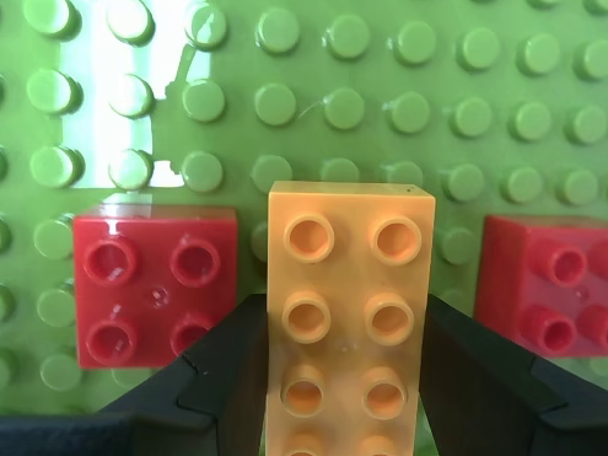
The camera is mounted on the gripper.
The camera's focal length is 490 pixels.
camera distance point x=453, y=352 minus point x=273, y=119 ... -3.3 cm
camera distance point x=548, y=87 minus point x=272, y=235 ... 2.9 cm
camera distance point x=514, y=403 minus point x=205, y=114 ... -4.8 cm
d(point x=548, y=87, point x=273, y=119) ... 7.2 cm
